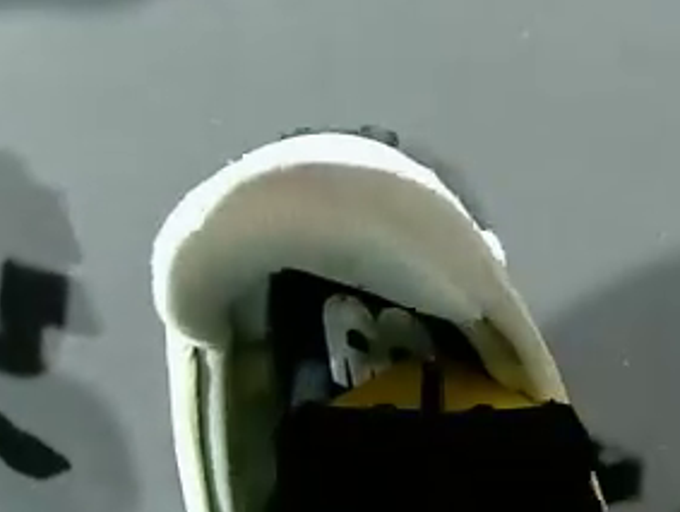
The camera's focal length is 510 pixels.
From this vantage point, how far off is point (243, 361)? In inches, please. approx. 5.5 in
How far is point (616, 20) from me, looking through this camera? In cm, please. approx. 17.2 cm
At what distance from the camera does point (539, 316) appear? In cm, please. approx. 16.6 cm
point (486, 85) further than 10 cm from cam yes
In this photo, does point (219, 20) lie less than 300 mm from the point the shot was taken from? yes
